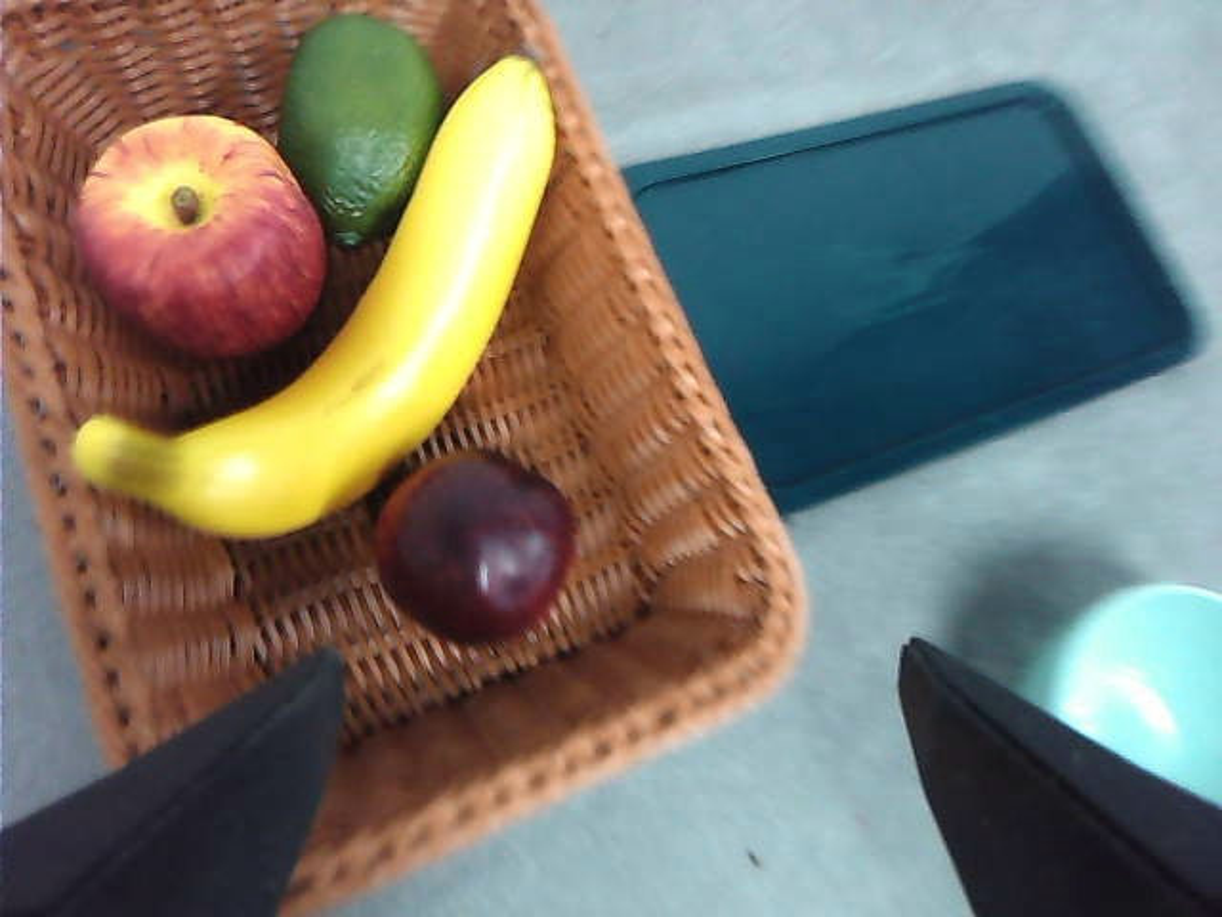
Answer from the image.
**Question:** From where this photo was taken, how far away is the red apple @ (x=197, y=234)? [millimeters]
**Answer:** about 252 mm

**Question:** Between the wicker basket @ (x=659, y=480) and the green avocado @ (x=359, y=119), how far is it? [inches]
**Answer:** about 6.2 in

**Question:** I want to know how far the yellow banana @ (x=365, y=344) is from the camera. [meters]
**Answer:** about 0.280 m

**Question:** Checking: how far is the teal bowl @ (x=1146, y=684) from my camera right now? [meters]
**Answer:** about 0.359 m

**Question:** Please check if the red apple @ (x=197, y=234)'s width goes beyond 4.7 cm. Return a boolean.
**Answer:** true

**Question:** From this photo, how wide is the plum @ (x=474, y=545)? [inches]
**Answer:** about 2.2 in

